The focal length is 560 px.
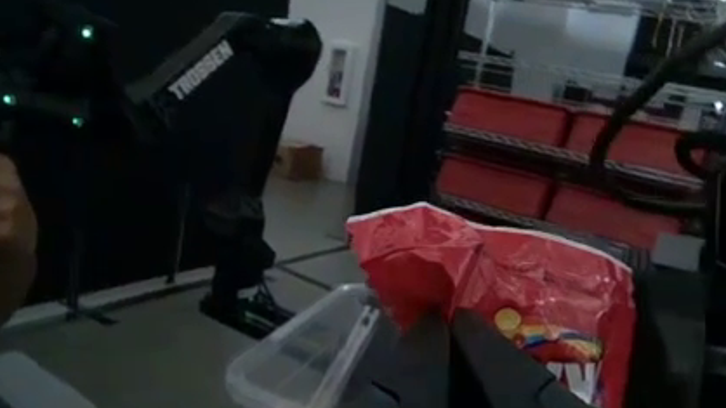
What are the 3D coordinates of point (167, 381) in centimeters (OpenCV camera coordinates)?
(-74.2, 67.5, 211.8)

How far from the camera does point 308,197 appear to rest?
16.380 feet

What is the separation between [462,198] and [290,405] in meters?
2.409

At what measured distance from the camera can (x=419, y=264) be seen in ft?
0.356

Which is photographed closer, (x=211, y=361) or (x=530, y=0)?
(x=211, y=361)

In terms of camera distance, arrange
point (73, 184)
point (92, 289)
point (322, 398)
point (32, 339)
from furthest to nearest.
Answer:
point (92, 289)
point (73, 184)
point (32, 339)
point (322, 398)

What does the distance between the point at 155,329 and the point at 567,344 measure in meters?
2.629

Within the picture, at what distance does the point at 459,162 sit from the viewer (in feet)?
8.932

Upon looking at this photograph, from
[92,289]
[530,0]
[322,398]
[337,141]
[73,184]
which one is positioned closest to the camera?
[322,398]

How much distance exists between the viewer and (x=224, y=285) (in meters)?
0.760

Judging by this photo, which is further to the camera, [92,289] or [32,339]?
[92,289]

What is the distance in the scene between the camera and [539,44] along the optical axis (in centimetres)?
469.8

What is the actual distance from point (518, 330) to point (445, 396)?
0.050 meters

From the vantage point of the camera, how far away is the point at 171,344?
7.831 feet

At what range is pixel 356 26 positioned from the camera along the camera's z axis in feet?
16.771

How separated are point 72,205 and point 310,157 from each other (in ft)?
9.544

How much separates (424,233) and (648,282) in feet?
0.427

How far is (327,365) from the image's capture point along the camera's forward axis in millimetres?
575

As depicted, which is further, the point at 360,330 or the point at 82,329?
the point at 82,329

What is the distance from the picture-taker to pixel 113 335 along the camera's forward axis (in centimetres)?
237.7

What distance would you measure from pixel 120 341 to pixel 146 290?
0.555 m

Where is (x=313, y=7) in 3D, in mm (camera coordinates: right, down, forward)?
(-447, -1781, 5256)

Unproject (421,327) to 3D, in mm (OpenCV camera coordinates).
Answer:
(10, 21, 93)
